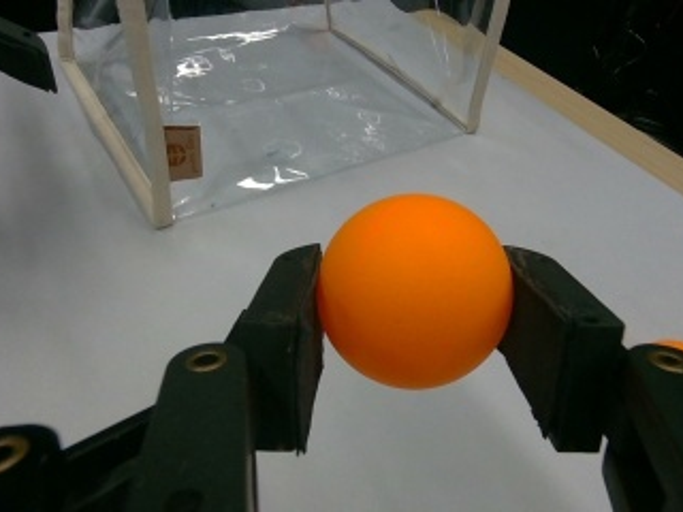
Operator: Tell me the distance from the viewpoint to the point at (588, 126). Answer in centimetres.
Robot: 43.0cm.
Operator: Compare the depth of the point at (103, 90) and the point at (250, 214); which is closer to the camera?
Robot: The point at (250, 214).
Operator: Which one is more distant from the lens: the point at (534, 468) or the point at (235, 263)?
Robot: The point at (235, 263).
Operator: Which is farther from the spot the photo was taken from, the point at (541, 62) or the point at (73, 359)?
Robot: The point at (541, 62).
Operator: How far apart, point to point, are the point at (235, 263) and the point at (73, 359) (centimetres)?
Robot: 8.5cm.
